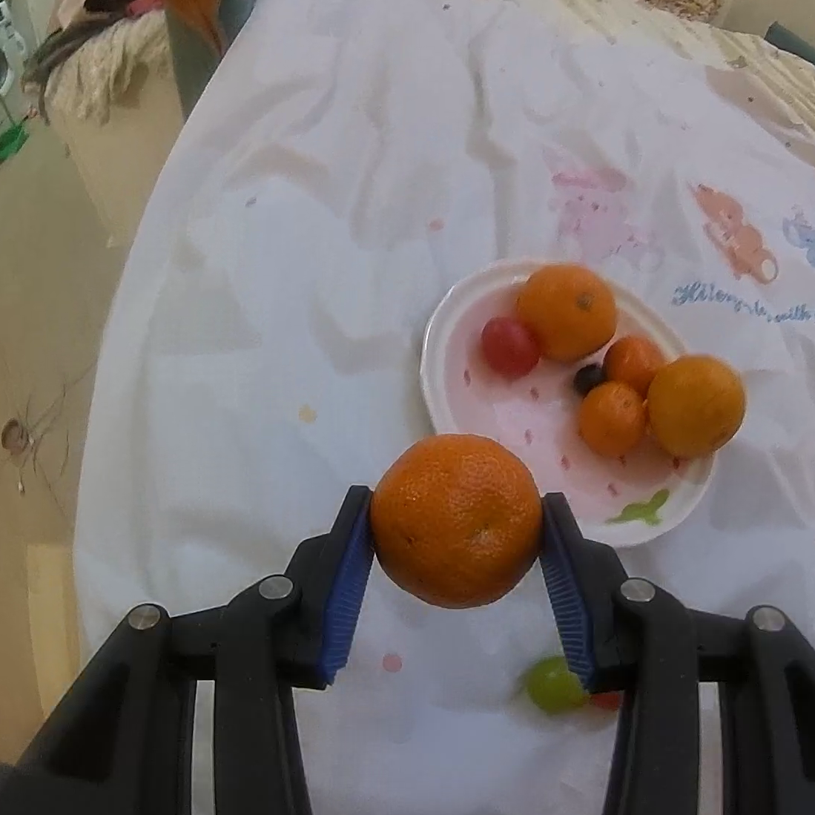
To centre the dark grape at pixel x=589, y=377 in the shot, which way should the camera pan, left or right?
right

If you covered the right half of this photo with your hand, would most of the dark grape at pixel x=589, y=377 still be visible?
no

